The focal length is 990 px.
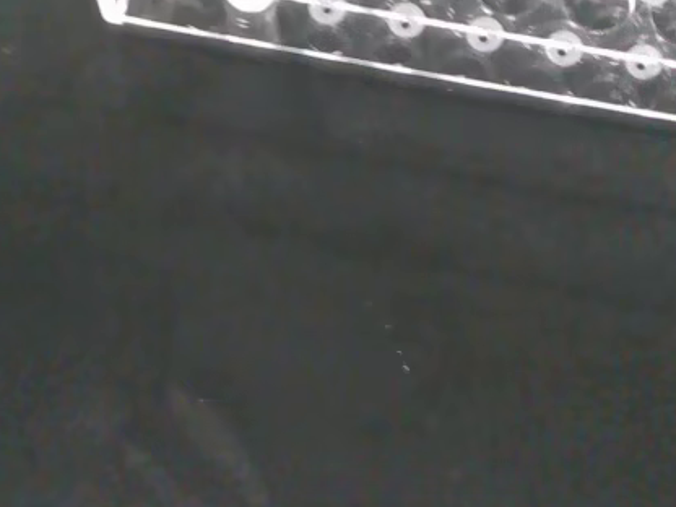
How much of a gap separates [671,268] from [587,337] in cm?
3.3

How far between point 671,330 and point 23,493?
184mm

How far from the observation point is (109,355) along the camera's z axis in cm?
27.4

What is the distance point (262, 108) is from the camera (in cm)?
29.5

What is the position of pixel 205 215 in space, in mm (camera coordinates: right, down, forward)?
(-38, -11, 286)

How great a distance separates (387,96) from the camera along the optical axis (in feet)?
0.981

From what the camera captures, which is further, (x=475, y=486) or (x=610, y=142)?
(x=610, y=142)

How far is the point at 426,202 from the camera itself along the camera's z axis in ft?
0.957

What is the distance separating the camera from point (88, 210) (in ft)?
0.932

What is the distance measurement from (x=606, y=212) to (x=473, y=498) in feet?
0.301

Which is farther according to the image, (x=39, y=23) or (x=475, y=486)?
(x=39, y=23)

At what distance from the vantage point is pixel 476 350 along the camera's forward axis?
0.924 ft

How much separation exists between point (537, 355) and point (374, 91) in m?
0.091

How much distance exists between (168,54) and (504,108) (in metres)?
0.103

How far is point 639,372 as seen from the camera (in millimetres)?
283

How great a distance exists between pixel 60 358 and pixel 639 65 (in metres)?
0.186

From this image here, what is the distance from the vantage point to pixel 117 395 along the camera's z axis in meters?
0.272

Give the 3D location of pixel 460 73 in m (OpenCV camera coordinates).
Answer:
(0.037, -0.055, 0.301)

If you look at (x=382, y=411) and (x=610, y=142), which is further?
(x=610, y=142)

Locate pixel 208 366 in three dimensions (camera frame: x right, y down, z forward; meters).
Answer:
(-0.036, 0.031, 0.275)

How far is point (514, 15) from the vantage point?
27.7 centimetres
